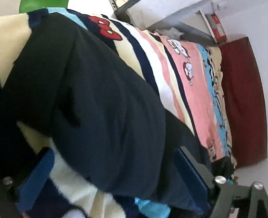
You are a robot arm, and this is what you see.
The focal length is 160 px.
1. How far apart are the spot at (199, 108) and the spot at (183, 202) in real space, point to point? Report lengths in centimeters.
40.0 cm
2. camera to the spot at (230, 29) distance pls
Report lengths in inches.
49.8 in
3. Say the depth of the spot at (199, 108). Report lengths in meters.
0.552 m
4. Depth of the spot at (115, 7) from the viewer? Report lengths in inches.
48.6 in
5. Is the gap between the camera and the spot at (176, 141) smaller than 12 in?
yep
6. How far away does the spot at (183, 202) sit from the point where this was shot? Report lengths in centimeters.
22.3 cm
